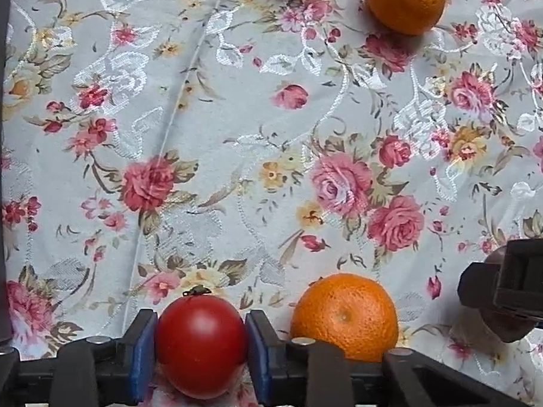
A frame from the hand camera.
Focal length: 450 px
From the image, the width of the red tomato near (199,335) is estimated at 1.2 inches.
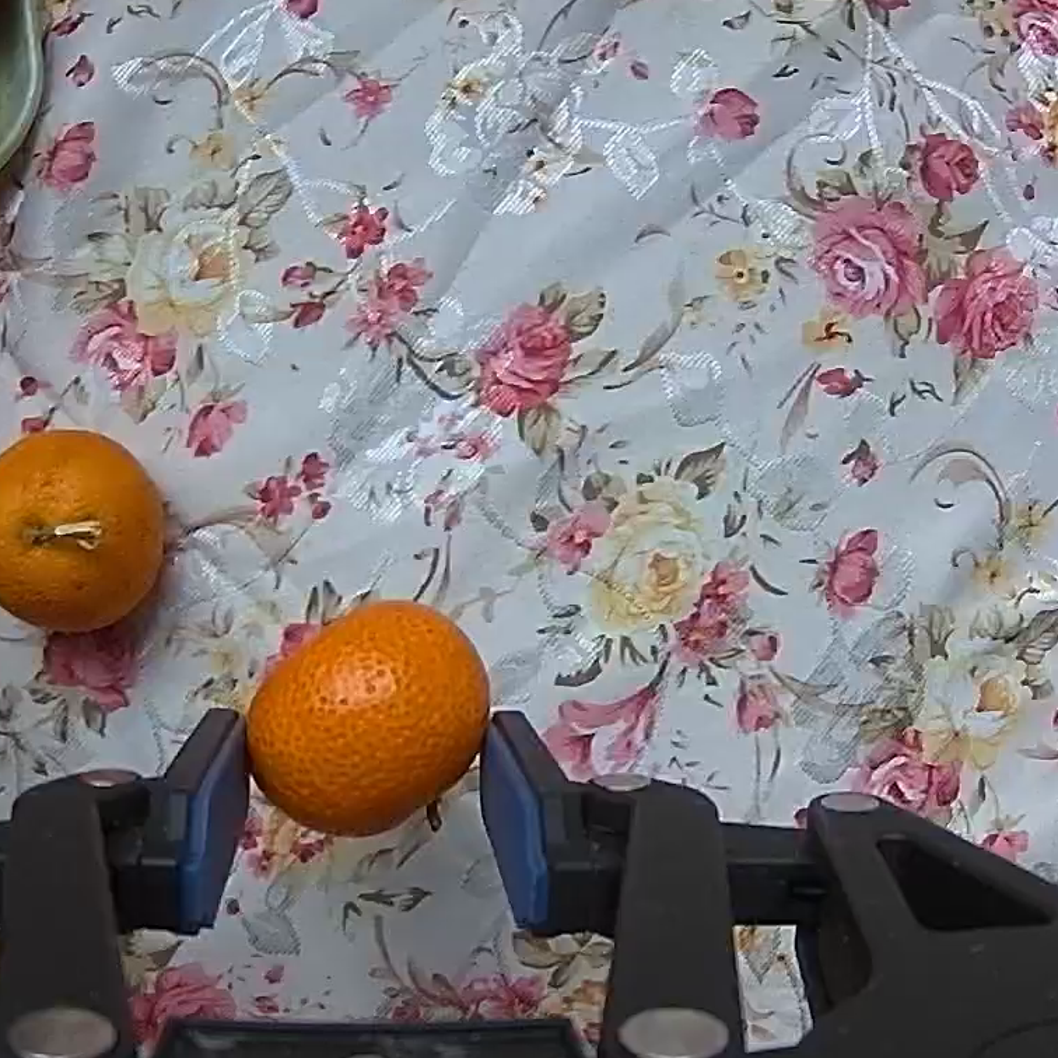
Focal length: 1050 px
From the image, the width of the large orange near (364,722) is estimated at 1.3 inches.
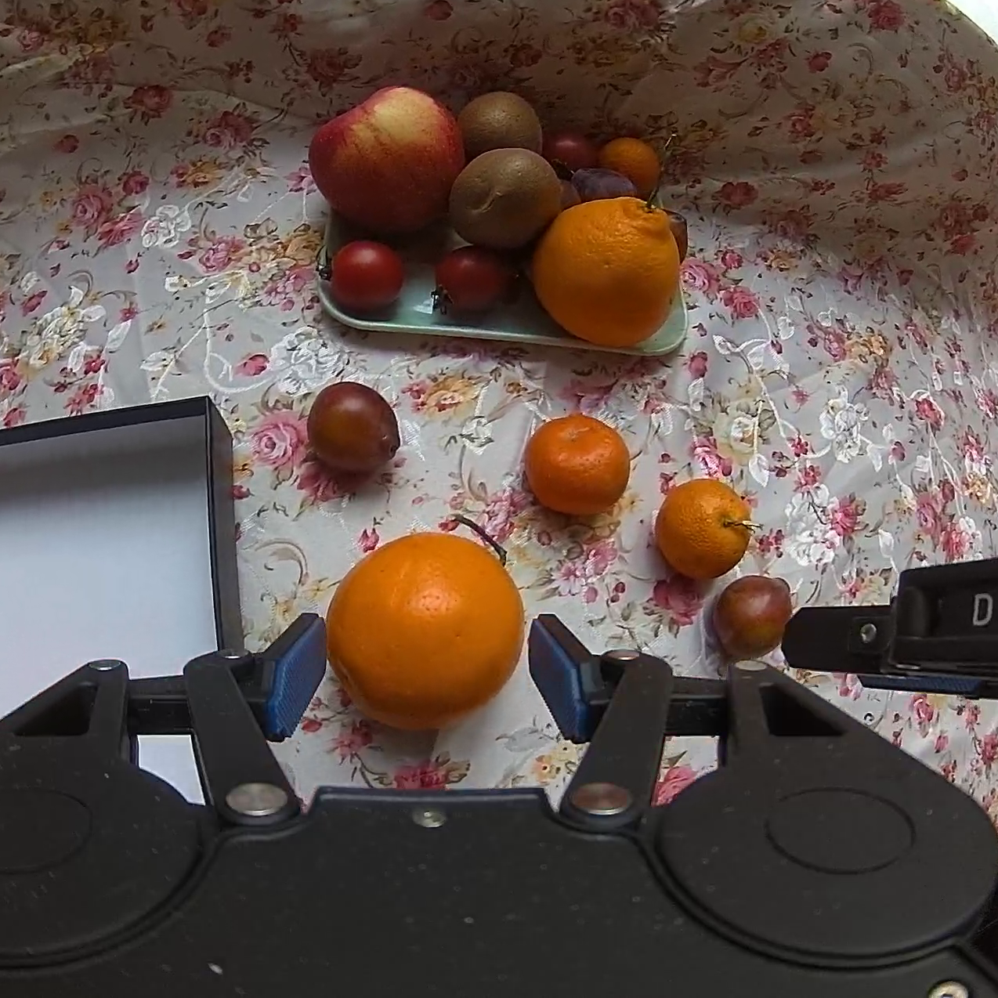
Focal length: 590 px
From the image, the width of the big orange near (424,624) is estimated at 2.5 inches.
